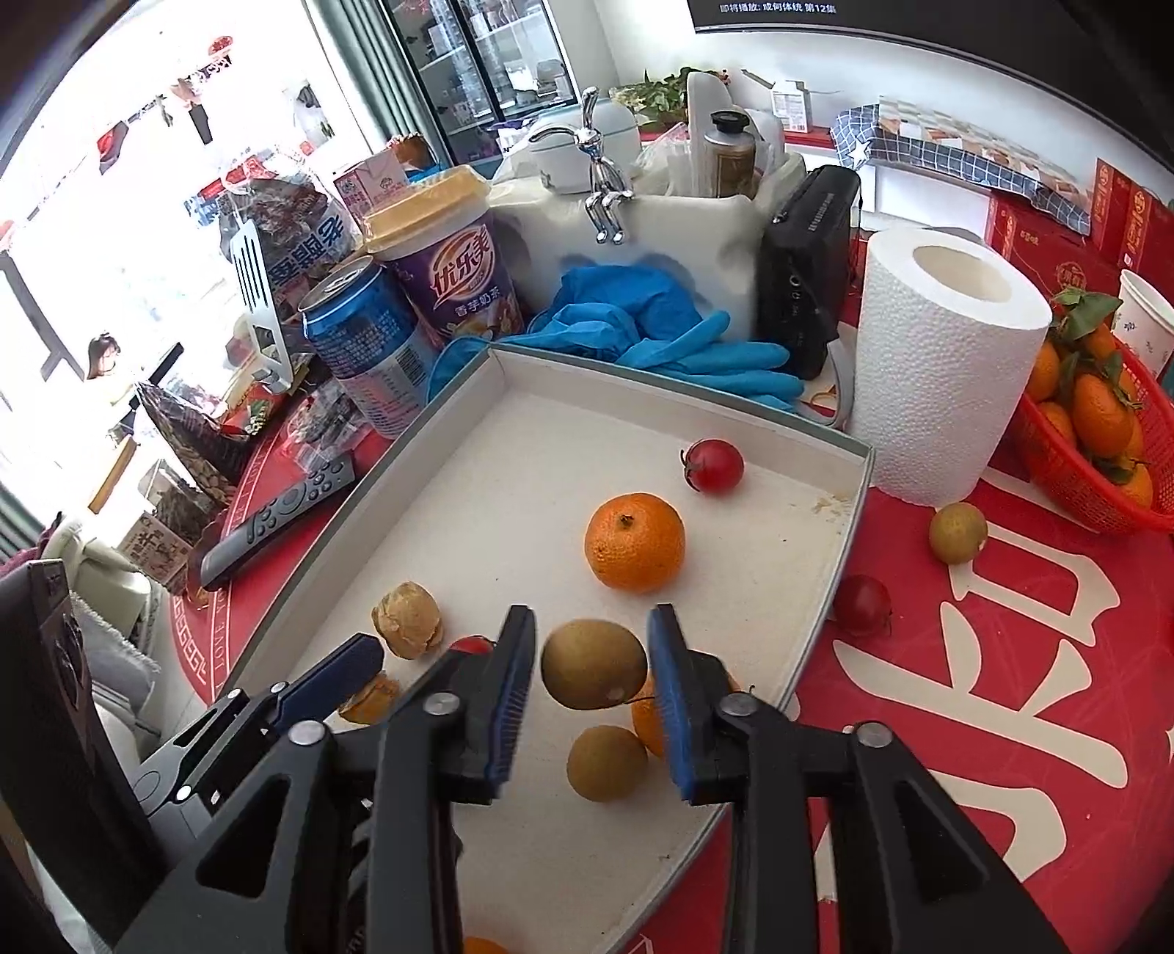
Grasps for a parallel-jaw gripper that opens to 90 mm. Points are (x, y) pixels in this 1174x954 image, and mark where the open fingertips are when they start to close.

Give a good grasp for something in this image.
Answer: [[389, 586], [459, 680]]

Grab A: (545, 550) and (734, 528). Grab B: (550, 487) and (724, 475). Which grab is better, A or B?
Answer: A

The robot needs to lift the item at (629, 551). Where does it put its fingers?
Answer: [[568, 581], [711, 539]]

